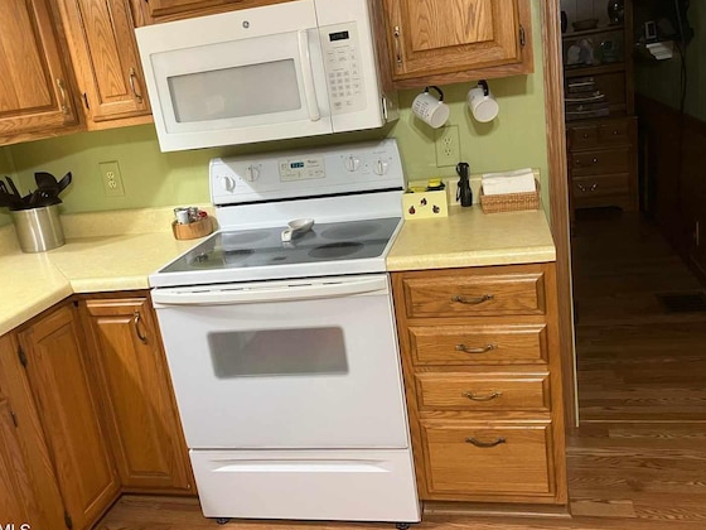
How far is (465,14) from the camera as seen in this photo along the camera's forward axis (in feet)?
6.53

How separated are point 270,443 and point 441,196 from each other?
38.5 inches

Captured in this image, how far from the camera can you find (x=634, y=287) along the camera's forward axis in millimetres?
3948

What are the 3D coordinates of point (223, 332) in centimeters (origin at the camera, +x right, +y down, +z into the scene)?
(-39, 20, 205)

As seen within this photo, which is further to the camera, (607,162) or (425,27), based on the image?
(607,162)

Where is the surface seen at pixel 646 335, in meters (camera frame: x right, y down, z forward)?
(1.42, 0.34, 3.30)

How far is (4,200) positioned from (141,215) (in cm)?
50

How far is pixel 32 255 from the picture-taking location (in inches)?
101

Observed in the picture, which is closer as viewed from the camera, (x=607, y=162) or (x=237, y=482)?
(x=237, y=482)

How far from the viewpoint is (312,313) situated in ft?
6.43

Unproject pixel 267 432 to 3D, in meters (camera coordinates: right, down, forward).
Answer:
(-0.27, 0.52, 2.12)

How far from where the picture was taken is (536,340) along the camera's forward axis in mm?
1902

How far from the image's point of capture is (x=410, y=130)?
2388 mm

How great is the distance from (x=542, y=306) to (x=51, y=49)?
5.81 feet

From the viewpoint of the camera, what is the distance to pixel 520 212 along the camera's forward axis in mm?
2235

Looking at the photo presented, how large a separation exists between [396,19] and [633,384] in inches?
71.8

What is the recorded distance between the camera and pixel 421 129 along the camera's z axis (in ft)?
7.81

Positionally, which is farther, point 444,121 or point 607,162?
point 607,162

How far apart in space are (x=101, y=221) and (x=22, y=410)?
1002 mm

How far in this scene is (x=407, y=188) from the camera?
2.37 meters

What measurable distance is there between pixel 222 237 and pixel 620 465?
1.60m
